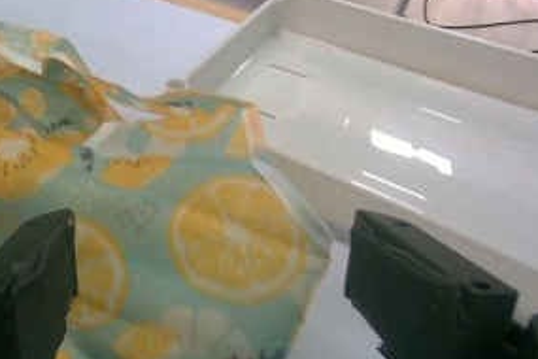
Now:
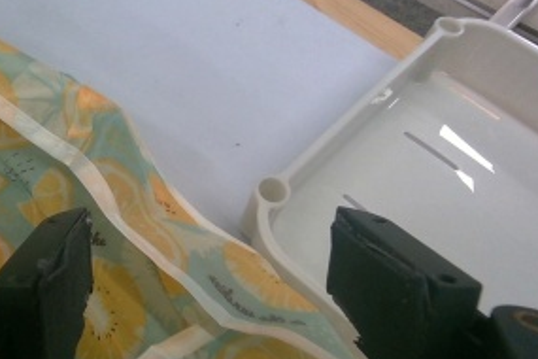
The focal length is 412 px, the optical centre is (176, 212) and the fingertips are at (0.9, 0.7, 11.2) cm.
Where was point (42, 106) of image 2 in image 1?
[18, 43]
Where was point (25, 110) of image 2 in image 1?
[8, 46]
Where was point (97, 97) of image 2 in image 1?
[51, 34]
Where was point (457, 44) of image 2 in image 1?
[288, 8]
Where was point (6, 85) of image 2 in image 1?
out of view
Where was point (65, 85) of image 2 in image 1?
[29, 32]
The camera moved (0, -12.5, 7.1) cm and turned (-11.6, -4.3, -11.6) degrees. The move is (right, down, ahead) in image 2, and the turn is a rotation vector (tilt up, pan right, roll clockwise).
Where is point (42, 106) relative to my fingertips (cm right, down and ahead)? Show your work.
Same point in image 1: (18, 43)
Lens distortion: small
Without the rotation = (18, 43) rotated by (11.6, 4.3, 11.6) degrees = (85, -88)
Disparity in y = -88 - 106 = -194 px
Pixels from centre = -88 - 212 = -300 px
Depth = (focal length * move down - pixels from centre * move ahead) / disparity = (412 * (-12.5) - (-300) * 7.1) / (-194) = (-5150 - (-2130)) / (-194) = -3020 / (-194) = 15.6 cm
Right of the camera = (x - centre x) * depth / focal length = (42 - 176) * 15.6 / 412 = -5.1 cm
Down from the camera = (y - centre y) * depth / focal length = (106 - 212) * 15.6 / 412 = -4.0 cm
From the fingertips = (right, down, depth) - fingertips = (-5.1, -4.0, 15.6) - (0.9, 0.7, 11.2) = (-6.0, -4.7, 4.4) cm
Is that point where the fingertips would close? no
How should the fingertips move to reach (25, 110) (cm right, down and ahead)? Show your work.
Same point in image 1: (8, 46)
Lens distortion: small
Without the rotation = (8, 46) rotated by (11.6, 4.3, 11.6) degrees = (74, -86)
Disparity in y = -86 - 110 = -196 px
Pixels from centre = -86 - 212 = -298 px
Depth = (focal length * move down - pixels from centre * move ahead) / disparity = (412 * (-12.5) - (-298) * 7.1) / (-196) = (-5150 - (-2115.8)) / (-196) = -3034.2 / (-196) = 15.5 cm
Right of the camera = (x - centre x) * depth / focal length = (25 - 176) * 15.5 / 412 = -5.7 cm
Down from the camera = (y - centre y) * depth / focal length = (110 - 212) * 15.5 / 412 = -3.8 cm
From the fingertips = (right, down, depth) - fingertips = (-5.7, -3.8, 15.5) - (0.9, 0.7, 11.2) = (-6.6, -4.5, 4.3) cm
Is that point where the fingertips would close? no
